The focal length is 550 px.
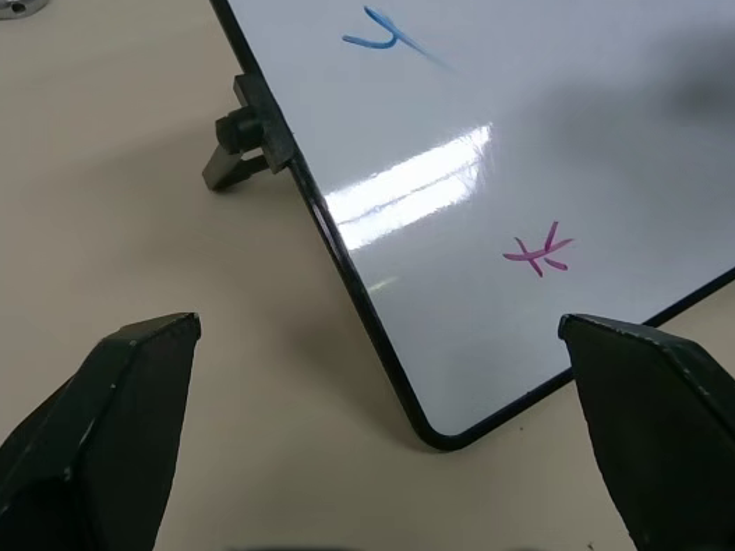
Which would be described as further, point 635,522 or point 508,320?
point 508,320

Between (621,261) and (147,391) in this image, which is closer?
(147,391)

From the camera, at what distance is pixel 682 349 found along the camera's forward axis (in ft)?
0.254

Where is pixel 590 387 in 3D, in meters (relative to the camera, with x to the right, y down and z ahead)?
(0.038, 0.019, 0.097)

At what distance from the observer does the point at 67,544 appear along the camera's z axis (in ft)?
0.193

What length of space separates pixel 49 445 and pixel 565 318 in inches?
3.47

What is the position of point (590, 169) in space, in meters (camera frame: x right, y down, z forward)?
(0.079, -0.038, 0.201)

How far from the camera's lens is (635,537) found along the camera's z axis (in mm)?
82

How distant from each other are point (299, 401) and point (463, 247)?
74 mm

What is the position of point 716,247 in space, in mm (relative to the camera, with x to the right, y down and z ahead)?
(131, -11, 213)

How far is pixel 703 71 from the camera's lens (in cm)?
22.3

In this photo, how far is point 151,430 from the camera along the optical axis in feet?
0.249

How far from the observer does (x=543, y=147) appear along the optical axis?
0.644ft

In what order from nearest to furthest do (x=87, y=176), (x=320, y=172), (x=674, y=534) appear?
(x=674, y=534), (x=320, y=172), (x=87, y=176)

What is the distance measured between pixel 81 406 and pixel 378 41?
0.516ft

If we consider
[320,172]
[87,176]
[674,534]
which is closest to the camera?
[674,534]

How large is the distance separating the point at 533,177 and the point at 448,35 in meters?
0.057

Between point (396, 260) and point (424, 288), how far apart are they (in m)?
0.012

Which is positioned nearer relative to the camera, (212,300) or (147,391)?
(147,391)

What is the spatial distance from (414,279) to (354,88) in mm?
65

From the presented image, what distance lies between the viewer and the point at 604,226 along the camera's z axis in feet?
0.651

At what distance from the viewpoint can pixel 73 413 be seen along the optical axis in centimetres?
6.3

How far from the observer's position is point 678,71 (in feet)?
0.720
